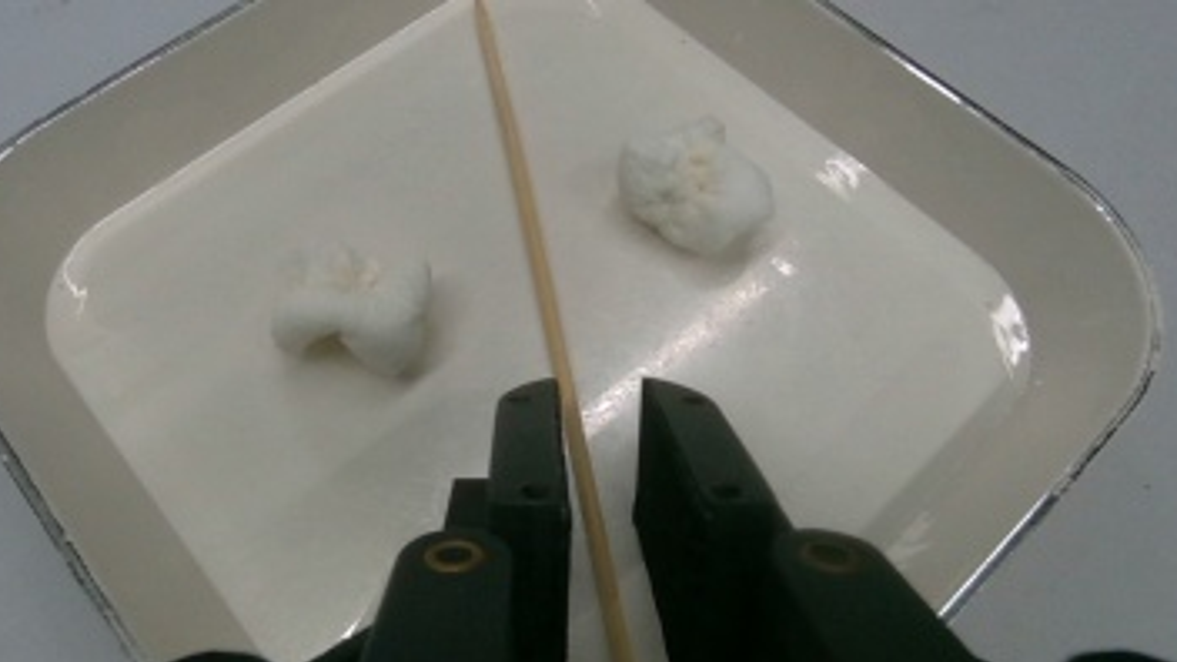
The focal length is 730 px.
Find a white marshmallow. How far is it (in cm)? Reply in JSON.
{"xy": [693, 188], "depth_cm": 12.1}
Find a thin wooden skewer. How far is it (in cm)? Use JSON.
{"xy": [616, 626], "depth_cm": 10.7}
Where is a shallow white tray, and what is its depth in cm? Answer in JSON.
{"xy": [917, 342], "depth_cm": 12.3}
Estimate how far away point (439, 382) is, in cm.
12.1
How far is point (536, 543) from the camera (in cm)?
7.4
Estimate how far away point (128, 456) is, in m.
0.117
